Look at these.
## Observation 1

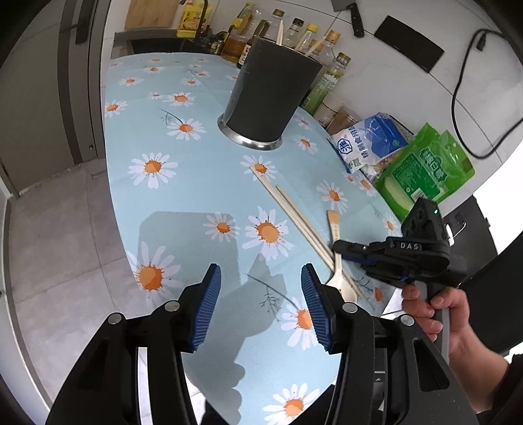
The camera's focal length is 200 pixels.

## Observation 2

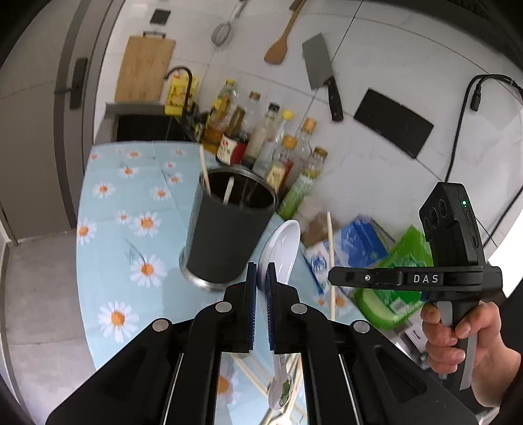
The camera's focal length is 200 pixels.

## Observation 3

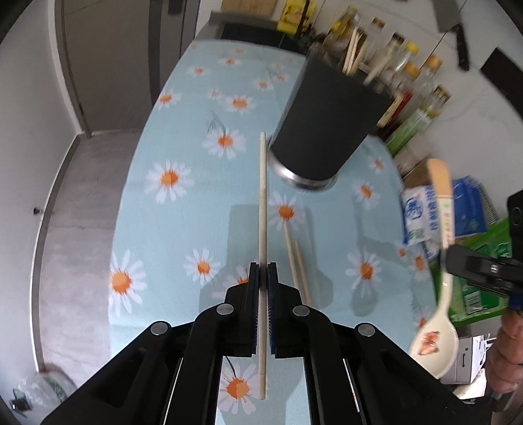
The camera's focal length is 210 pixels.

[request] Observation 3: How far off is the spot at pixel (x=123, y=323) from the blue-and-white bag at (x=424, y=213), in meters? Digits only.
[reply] 0.452
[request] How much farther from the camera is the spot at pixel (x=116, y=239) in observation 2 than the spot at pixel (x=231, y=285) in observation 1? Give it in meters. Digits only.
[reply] 0.108
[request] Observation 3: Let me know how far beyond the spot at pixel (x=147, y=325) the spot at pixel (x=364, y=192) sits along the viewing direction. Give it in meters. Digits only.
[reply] 0.153
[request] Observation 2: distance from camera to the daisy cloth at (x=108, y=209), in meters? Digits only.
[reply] 0.325
